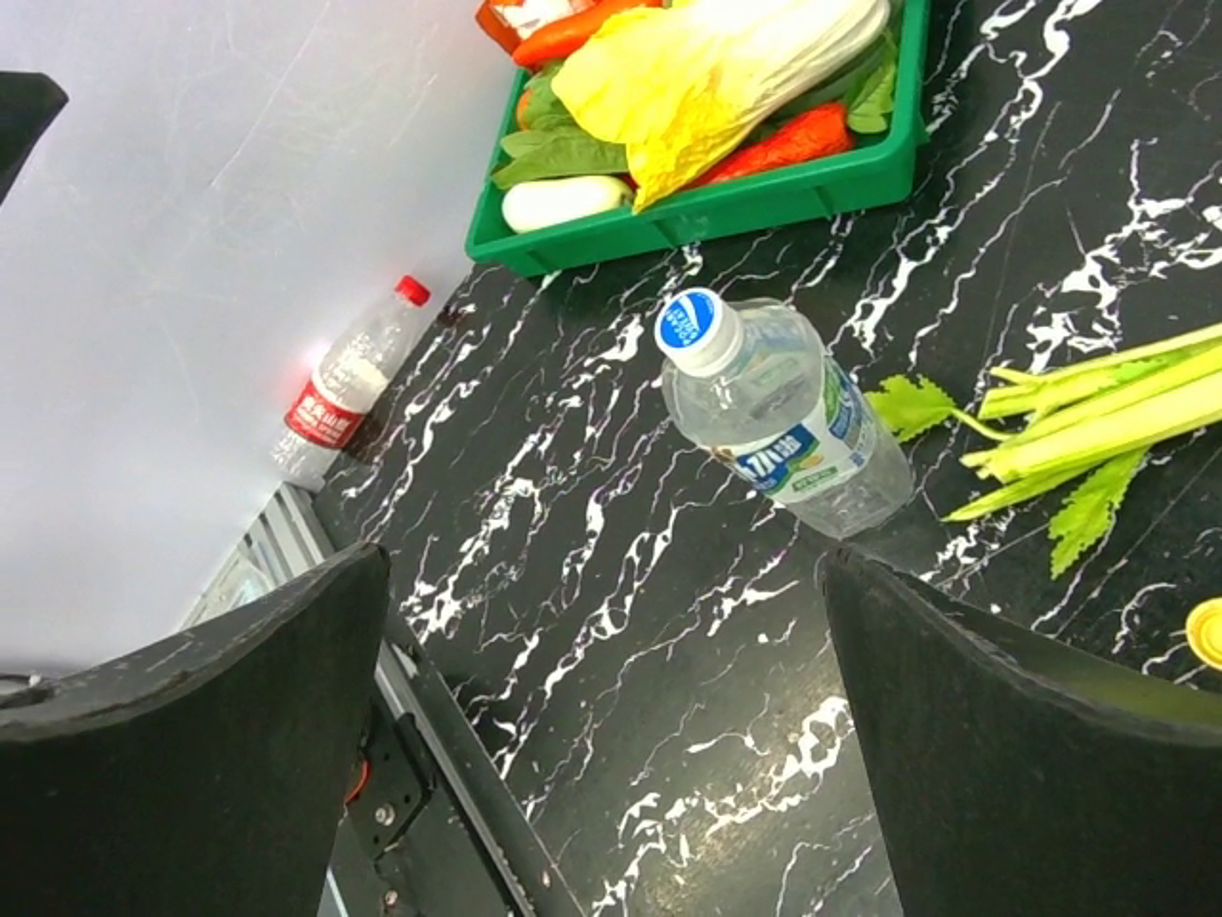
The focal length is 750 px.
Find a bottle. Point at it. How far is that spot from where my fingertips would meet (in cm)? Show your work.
Where the fingertips would meet: at (609, 564), depth ≈ 14.9 cm
Bottle: at (757, 392), depth ≈ 29.8 cm
Forward = object depth - fingertip depth = 29.8 - 14.9 = 14.9 cm
Right of the fingertips ≈ 5.7 cm
Down from the fingertips ≈ -4.9 cm
Distance = √(forward² + right² + down²) = √(14.9² + 5.7² + (-4.9)²) = 16.7 cm
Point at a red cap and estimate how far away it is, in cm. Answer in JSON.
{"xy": [409, 287], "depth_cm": 72.7}
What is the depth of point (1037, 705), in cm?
7.3
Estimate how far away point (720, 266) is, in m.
0.555
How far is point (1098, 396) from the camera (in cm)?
36.0
